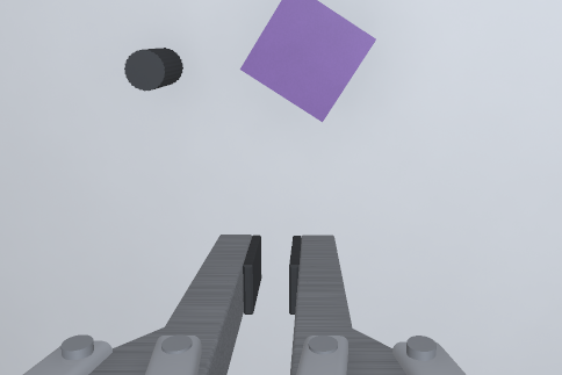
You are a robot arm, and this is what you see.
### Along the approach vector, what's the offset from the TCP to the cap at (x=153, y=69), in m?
Along where the gripper points, the separation between its tips and the cap at (x=153, y=69) is 0.125 m.

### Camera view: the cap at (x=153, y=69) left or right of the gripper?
The cap at (x=153, y=69) lies to the gripper's left.

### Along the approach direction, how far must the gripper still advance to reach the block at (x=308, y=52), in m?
The approach depth from the fingertips to the block at (x=308, y=52) is about 0.107 m.

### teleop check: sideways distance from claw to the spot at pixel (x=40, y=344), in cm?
Laterally, the spot at pixel (x=40, y=344) lies away from the gripper tips by 14.8 cm left.

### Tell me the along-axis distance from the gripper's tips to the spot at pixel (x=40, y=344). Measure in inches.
The forward offset of the spot at pixel (x=40, y=344) from the gripper's fingertips along the tool axis is 6.2 in.

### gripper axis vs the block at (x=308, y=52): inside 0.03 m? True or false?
False

